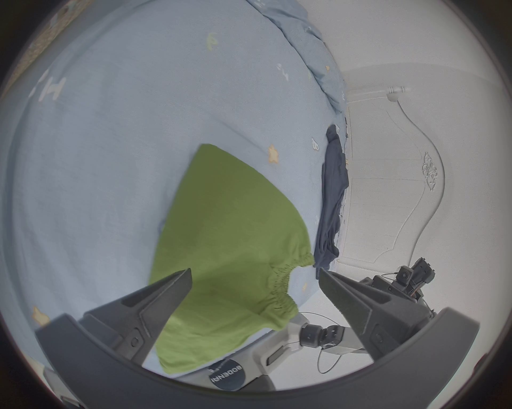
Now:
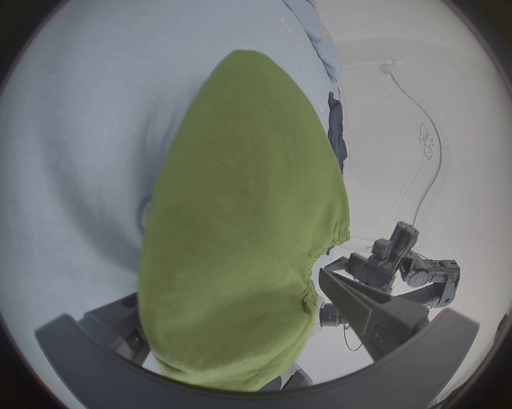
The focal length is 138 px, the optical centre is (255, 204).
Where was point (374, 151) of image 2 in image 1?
[376, 180]
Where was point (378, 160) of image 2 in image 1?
[380, 189]
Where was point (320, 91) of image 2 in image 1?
[317, 128]
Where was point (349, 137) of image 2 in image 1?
[353, 166]
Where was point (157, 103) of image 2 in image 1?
[170, 176]
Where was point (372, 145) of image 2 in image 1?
[375, 174]
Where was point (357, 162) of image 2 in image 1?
[359, 191]
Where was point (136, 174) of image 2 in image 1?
[160, 213]
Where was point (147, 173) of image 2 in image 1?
[165, 213]
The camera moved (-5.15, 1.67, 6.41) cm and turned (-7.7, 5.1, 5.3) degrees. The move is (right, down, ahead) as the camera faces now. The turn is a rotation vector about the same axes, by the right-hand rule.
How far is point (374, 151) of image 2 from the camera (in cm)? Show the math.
In image 1: (376, 180)
Lens distortion: too large to triangulate
Depth: about 62.6 cm
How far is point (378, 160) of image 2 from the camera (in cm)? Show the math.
In image 1: (380, 189)
Lens distortion: too large to triangulate
Depth: about 61.0 cm
